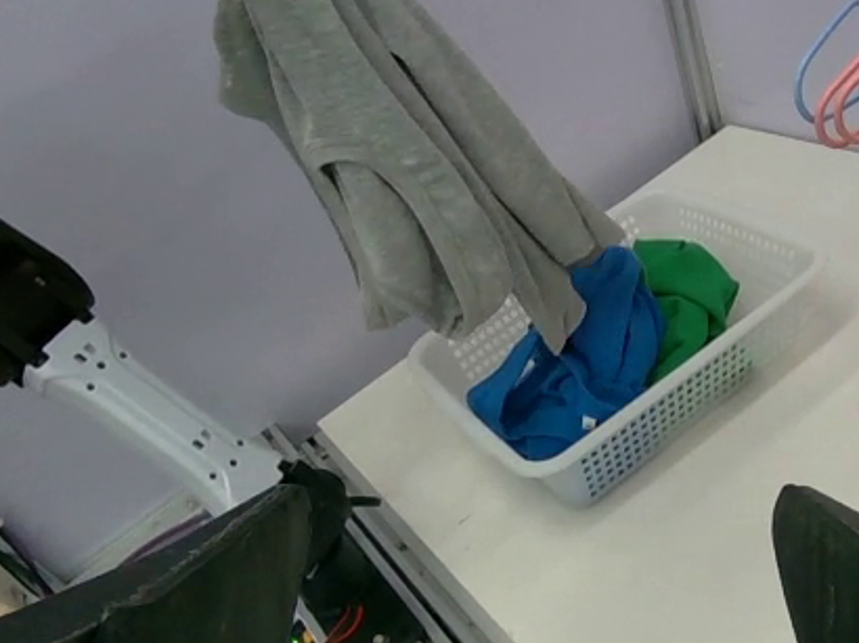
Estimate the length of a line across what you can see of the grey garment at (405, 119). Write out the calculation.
Physical size ≈ 13.4 cm
Edge pixels: (319, 196), (470, 63)
Size in pixels = sqrt((470 - 319)^2 + (196 - 63)^2) = 201 px
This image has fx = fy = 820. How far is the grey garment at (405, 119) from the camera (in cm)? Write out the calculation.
Distance = focal length * physical size / size in pixels = 820 * 13.4 / 201 = 54.7 cm
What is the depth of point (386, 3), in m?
0.508
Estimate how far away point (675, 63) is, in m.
1.117
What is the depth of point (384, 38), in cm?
51.5
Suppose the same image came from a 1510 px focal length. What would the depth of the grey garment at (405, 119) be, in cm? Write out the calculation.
Distance = focal length * physical size / size in pixels = 1510 * 13.4 / 201 = 100.7 cm
